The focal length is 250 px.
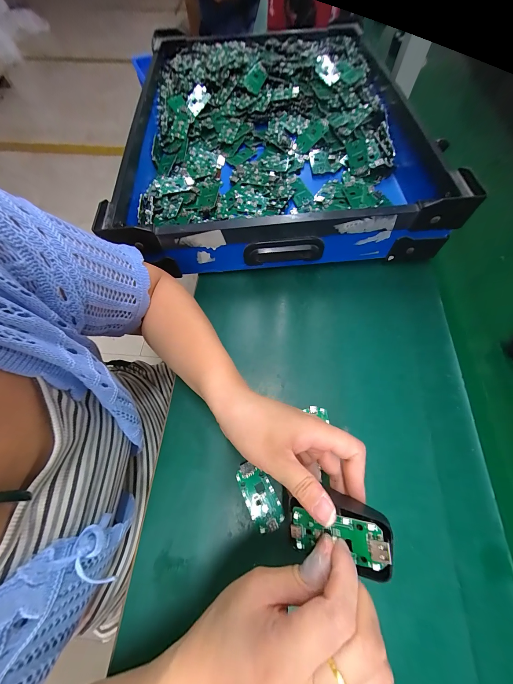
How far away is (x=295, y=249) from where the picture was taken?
32.8cm

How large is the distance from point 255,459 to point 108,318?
0.610 feet

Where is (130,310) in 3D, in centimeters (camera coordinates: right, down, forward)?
(-12.7, -3.1, 25.1)

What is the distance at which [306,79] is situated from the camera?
20.92 inches

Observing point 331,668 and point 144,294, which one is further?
point 144,294

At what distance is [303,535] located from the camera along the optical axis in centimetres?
18.3

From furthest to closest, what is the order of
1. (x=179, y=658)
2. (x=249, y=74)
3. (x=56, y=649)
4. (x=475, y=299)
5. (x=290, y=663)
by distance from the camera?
(x=475, y=299) > (x=249, y=74) > (x=56, y=649) > (x=179, y=658) > (x=290, y=663)

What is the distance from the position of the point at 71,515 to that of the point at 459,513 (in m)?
0.348

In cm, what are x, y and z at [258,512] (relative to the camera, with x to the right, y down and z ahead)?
(0.2, 16.8, 24.8)

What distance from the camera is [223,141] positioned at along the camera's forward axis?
1.593ft

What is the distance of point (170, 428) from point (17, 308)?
0.173 meters

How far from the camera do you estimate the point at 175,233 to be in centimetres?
30.0

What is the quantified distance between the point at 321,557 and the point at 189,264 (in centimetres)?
33.8

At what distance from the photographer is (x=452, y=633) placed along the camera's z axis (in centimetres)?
21.3

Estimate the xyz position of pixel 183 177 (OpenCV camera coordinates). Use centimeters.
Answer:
(-13.0, -29.3, 44.4)

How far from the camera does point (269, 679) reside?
0.399ft

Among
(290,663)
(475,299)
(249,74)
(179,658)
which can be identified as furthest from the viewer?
(475,299)

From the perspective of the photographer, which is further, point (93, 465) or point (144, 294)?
point (144, 294)

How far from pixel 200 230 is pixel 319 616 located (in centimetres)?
33.6

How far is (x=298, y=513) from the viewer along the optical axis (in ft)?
0.608

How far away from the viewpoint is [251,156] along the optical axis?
1.563ft

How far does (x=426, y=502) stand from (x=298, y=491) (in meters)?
0.169

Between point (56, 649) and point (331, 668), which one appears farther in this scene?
point (56, 649)
